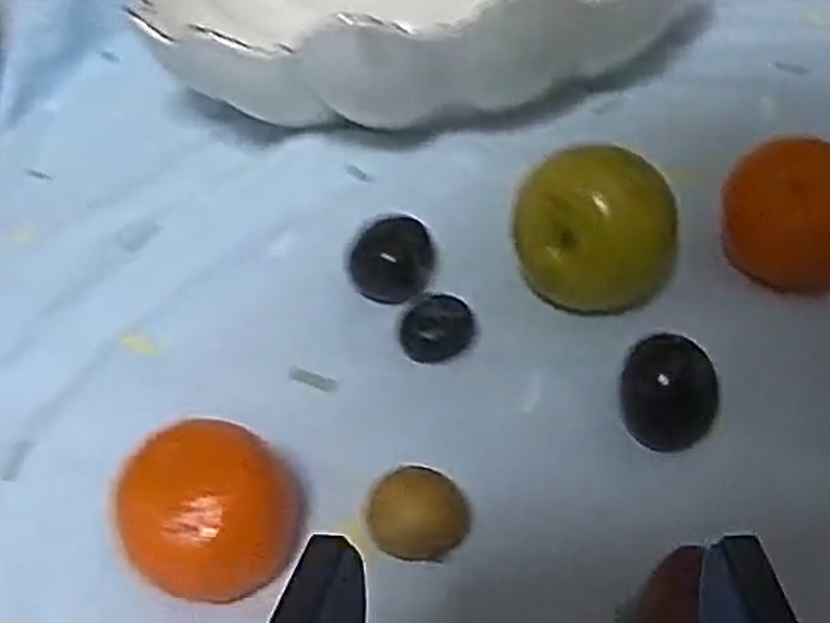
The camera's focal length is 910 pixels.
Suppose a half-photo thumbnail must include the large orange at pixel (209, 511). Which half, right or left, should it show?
Left.
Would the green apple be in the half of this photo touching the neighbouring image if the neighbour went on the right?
Yes.
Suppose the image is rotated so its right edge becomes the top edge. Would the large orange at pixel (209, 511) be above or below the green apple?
Below.
